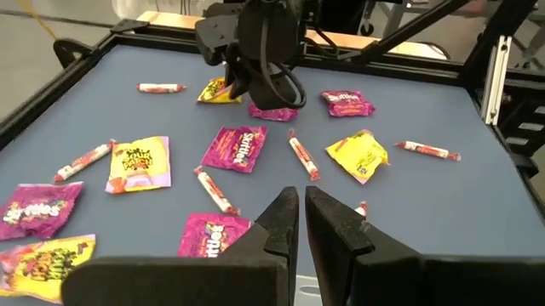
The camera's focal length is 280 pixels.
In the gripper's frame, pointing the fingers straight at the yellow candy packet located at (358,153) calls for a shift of 105 mm to the right and 72 mm down.
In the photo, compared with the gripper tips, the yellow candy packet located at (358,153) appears higher.
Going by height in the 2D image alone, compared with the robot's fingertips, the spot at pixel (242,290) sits lower.
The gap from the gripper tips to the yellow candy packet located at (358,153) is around 292 mm.
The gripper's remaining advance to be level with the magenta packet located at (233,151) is 269 mm.
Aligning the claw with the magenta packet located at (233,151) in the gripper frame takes 68 mm to the left and 72 mm down.
